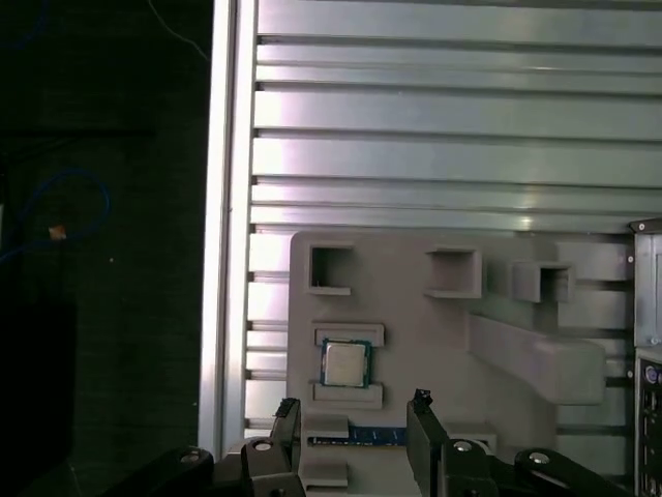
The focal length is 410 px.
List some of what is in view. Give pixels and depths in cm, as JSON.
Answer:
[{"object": "cpu", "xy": [343, 362], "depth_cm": 31.6}]

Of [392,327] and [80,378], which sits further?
[80,378]

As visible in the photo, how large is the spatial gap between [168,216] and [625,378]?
45.28 inches

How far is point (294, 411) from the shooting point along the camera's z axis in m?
0.143

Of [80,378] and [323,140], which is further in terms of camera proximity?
[80,378]

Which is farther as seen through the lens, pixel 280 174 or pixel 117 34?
pixel 117 34

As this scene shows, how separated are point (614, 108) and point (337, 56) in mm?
239

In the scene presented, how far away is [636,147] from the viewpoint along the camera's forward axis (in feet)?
1.126

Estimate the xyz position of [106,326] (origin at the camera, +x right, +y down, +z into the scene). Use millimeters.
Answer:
(-655, 212, 1193)

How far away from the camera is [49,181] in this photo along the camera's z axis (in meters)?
1.209

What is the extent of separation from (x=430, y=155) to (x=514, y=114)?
0.263ft

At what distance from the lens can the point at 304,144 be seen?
0.344m

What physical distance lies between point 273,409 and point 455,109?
29.3 cm

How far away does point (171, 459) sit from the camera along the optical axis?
0.103 meters

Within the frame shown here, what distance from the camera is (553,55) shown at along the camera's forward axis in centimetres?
34.5

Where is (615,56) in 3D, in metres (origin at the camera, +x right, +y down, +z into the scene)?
(0.244, -0.168, 0.345)

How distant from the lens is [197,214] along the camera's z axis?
120.6 cm

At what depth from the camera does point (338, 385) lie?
319 millimetres
